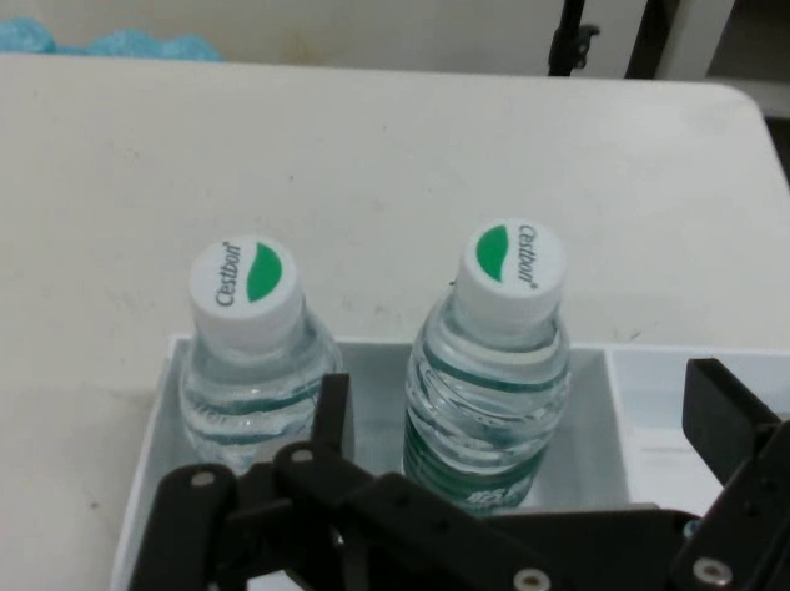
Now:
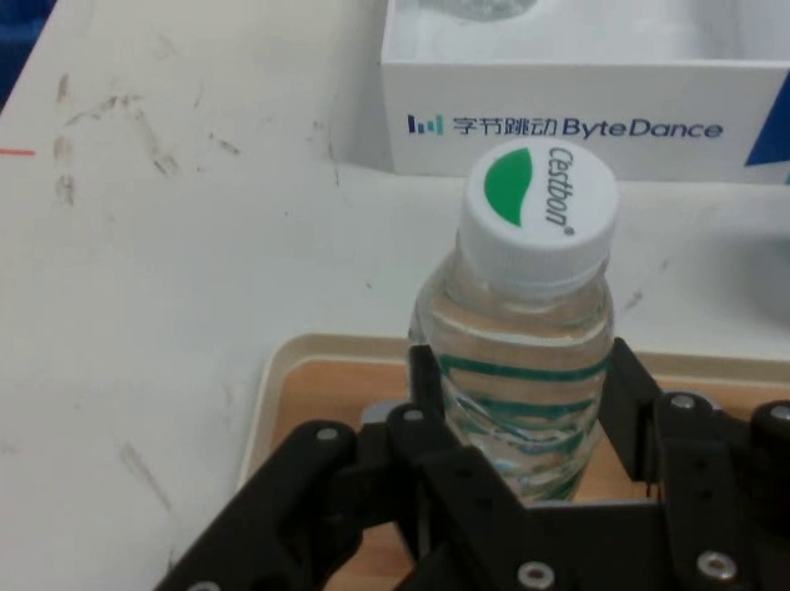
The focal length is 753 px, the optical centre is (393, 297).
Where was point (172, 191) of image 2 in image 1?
out of view
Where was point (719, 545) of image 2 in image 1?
on the gripper
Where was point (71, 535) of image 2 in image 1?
out of view
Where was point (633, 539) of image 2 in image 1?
on the gripper
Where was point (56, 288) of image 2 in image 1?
out of view
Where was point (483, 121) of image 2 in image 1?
out of view
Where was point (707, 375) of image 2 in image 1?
out of view
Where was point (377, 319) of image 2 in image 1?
out of view
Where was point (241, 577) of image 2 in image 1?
on the gripper
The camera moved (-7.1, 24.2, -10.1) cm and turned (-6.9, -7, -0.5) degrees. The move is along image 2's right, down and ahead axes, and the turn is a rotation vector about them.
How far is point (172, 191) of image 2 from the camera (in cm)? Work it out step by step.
In image 1: out of view, so can't triangulate
Depth ≈ 44.1 cm
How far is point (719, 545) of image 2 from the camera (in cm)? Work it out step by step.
In image 1: it moves with the camera, so can't triangulate
Depth ≈ 9.9 cm
